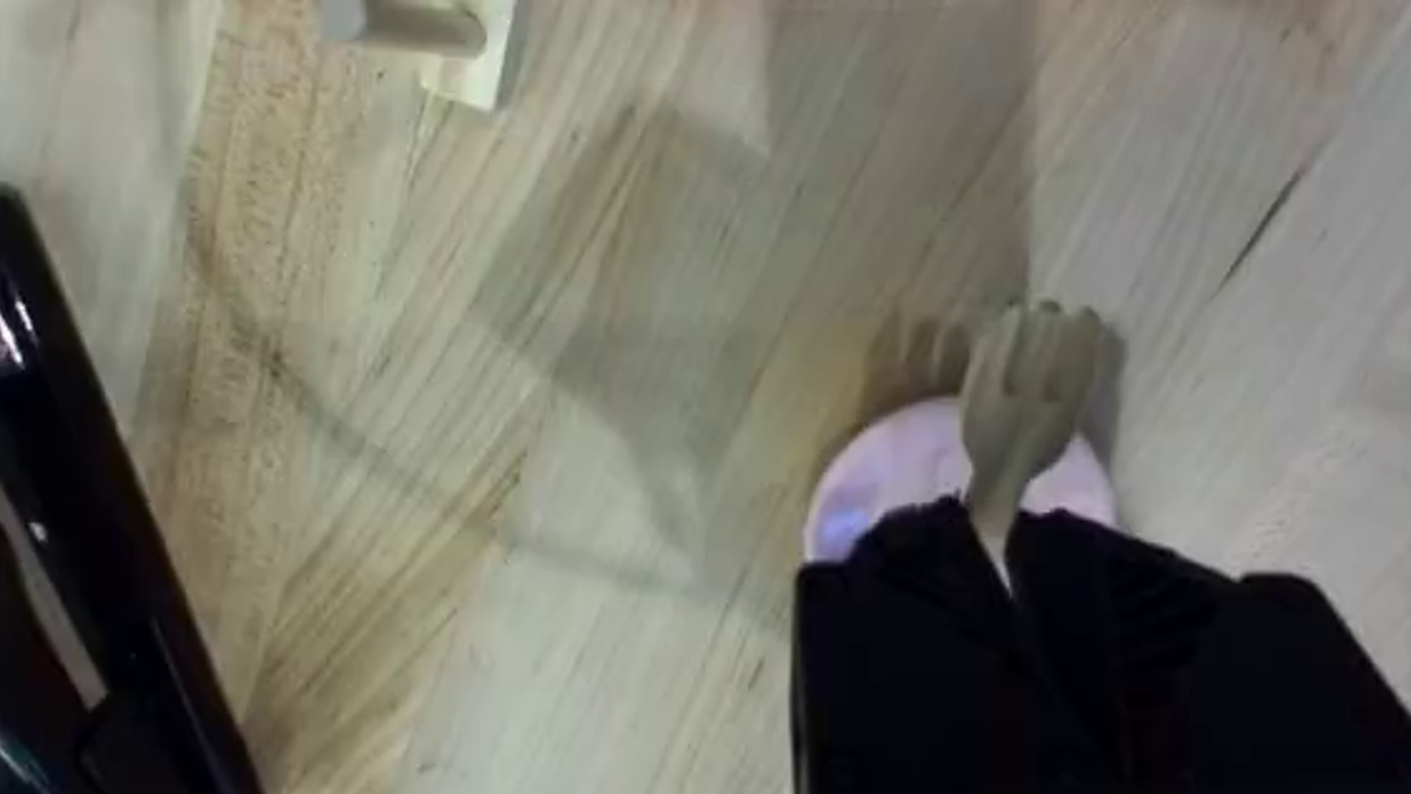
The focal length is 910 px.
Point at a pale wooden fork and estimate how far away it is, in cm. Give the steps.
Position in the image: (1035, 350)
Edges: (963, 411), (1064, 448)
Size in the image = sqrt((1064 - 963)^2 + (448 - 411)^2) = 108 px
Actual size: about 2.3 cm
Distance = focal length * actual size / size in the image = 910 * 2.3 / 108 = 19.4 cm
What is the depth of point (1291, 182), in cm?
21.2
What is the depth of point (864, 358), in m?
0.226
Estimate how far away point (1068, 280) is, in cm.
22.0
